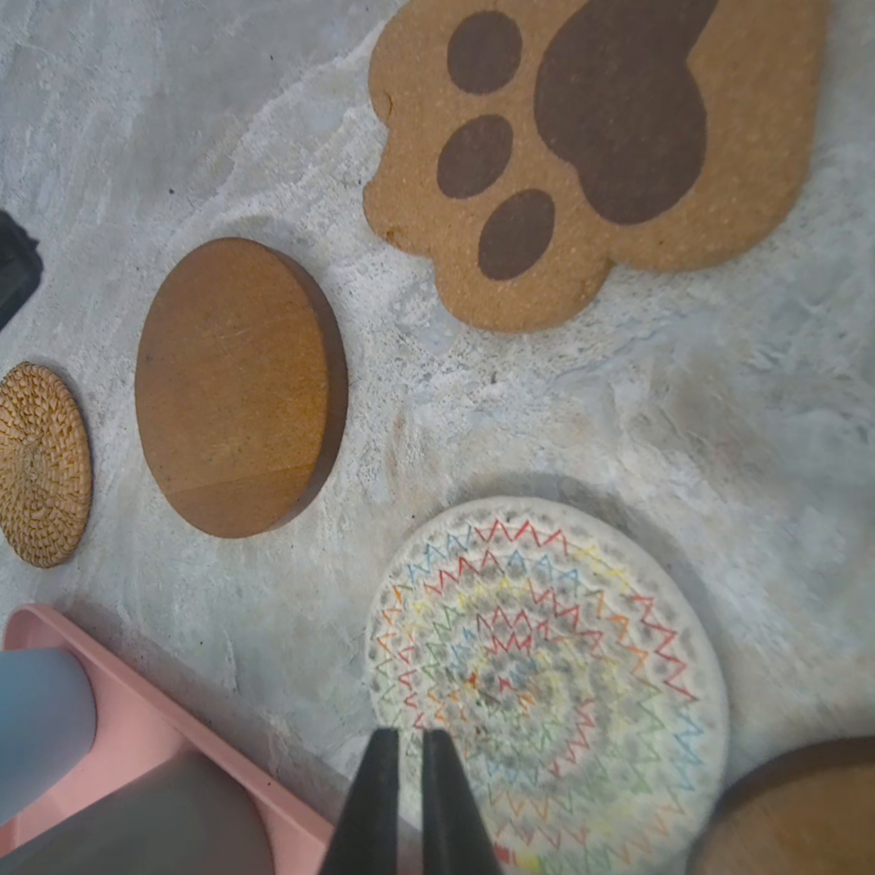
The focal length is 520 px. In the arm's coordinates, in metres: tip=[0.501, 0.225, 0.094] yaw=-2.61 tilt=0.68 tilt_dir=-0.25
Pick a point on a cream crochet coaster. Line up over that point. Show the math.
Cream crochet coaster: at (551, 680)
Going straight down, the gripper lands at: (519, 640)
Error right in the picture ≈ 0.010 m
Error up in the picture ≈ -0.009 m
Picture right, in the arm's axes = (cos(yaw), sin(yaw)) = (cos(-2.61), sin(-2.61)) = (-0.862, -0.507)
Picture up, in the arm's axes = (-sin(yaw), cos(yaw)) = (0.507, -0.862)
Move = error right · picture right + error up · picture up = 0.010 · (-0.862, -0.507) + (-0.009) · (0.507, -0.862) = (-0.013, 0.003) m
Goal = tip + move = (0.501, 0.225) + (-0.013, 0.003) = (0.488, 0.228) m
Distance to move = √((-0.013)² + 0.003²) = 0.013 m
Lined up before the move (within 0.02 m)? 0.013 < 0.02, so yes
